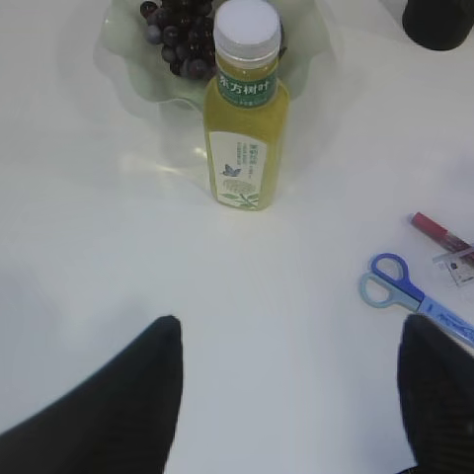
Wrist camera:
**Question:** Suppose you drive the end effector forward by 30cm. Would you still come up short of the bottle seen at (x=246, y=104)? Answer in JSON.
**Answer:** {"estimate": false}

**Question:** Move the end effector until it points at the bottle seen at (x=246, y=104) — how far in each direction, sideways and vertical, in centimeters? Answer in JSON. Positive means left and up.
**Answer:** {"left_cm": 2.9, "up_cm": 2.9}

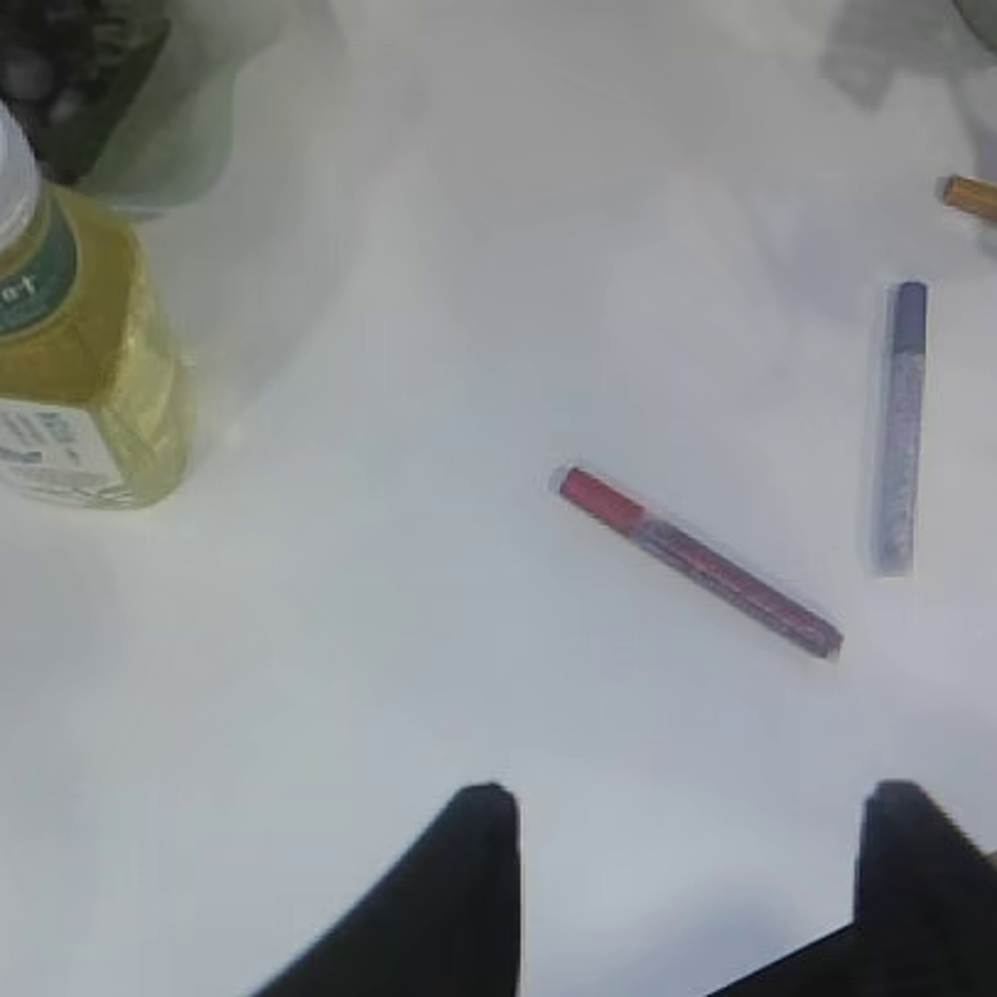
**Question:** Suppose you drive the end effector forward by 12cm. Would you still come up short of the bottle seen at (x=20, y=313)? Answer in JSON.
**Answer:** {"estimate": true}

**Question:** Move the end effector until it points at the bottle seen at (x=20, y=313) — how far in each direction, sideways and vertical, in centimeters? Answer in JSON. Use signs: + is left and up.
**Answer:** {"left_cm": 15.9, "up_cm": 2.1}

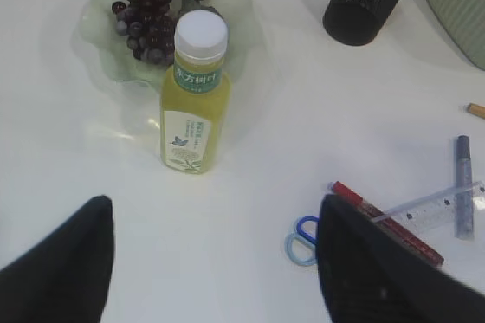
**Question:** Suppose you drive the end effector forward by 12cm. Would you still come up short of the bottle seen at (x=195, y=87)? Answer in JSON.
**Answer:** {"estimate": true}

